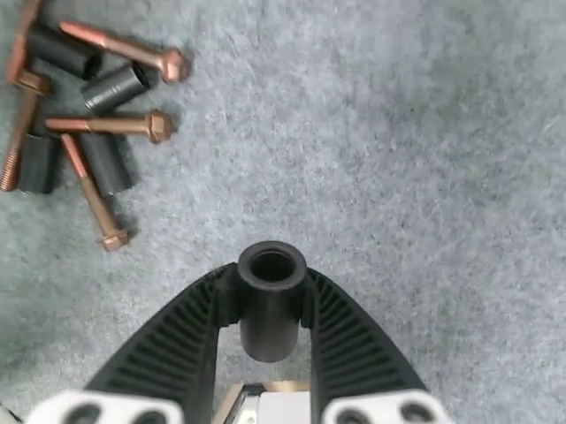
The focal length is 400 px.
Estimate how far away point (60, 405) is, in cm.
7.1
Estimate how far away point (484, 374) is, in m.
0.267
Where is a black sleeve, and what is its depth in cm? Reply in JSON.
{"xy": [268, 330], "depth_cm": 12.4}
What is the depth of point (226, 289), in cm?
11.6
